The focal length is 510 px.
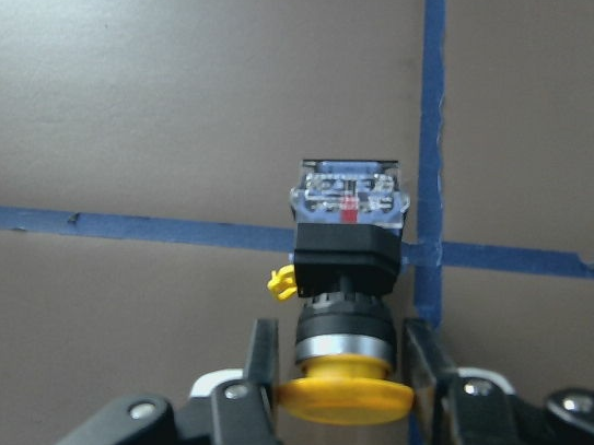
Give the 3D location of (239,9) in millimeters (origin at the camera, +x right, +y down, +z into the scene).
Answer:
(-28, -103, 249)

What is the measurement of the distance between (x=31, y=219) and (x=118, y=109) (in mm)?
60

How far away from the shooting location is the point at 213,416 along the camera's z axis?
101 millimetres

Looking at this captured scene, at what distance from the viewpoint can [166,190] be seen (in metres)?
0.206

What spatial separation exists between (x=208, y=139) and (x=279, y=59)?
0.170 ft

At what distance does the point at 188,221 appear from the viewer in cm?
20.0

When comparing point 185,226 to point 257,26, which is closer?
point 185,226

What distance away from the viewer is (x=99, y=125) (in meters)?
0.223

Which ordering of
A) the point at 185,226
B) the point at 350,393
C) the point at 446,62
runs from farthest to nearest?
the point at 446,62 > the point at 185,226 > the point at 350,393

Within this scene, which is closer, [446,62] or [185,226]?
[185,226]

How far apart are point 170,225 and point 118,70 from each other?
8.7 centimetres

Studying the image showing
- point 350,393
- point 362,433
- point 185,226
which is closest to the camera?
point 350,393

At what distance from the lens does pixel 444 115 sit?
0.704ft

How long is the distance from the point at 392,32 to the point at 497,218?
0.335ft

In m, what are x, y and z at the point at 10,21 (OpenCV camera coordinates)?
(-0.142, -0.100, 0.256)

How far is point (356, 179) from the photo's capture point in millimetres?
162

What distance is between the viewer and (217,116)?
8.72 inches

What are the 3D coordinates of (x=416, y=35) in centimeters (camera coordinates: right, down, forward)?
(5.5, -8.6, 23.5)

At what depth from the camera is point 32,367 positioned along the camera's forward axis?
178 mm

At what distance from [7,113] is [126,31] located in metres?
0.066

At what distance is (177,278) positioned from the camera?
0.622 ft

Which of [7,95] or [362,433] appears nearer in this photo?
[362,433]
